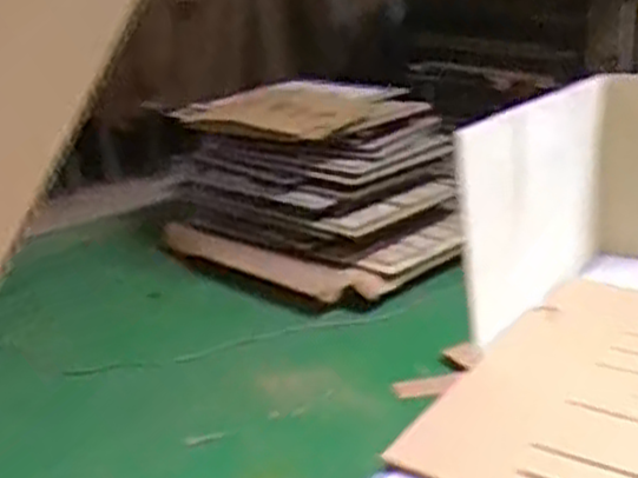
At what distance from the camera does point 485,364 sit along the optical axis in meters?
1.412

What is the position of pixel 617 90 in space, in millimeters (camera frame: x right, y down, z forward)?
(589, -294, 1778)

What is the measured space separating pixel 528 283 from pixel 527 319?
0.125m

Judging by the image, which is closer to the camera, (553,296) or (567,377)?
(567,377)

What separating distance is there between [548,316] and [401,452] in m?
0.511

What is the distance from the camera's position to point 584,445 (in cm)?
125.1

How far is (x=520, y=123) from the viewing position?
1516 millimetres

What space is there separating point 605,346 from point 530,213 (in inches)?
11.41

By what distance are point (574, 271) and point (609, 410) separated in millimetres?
555

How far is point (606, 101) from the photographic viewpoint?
1.789 metres

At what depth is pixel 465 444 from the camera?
4.122 ft

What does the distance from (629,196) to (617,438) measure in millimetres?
725

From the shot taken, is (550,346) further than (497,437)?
Yes

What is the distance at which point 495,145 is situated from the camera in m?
1.478

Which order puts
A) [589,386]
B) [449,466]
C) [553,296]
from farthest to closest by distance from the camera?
1. [553,296]
2. [589,386]
3. [449,466]

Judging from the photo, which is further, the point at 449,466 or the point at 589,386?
the point at 589,386

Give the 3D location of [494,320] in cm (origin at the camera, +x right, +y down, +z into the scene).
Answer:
(30.6, 14.2, 157.0)

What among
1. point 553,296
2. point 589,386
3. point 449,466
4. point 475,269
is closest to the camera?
point 449,466

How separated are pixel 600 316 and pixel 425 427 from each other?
51.0cm

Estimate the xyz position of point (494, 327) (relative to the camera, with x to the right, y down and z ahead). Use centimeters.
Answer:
(30.6, 15.5, 157.0)

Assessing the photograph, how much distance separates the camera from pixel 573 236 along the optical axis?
1827 mm

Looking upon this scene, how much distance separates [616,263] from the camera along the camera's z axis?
1.851 metres

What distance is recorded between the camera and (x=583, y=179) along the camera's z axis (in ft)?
5.884
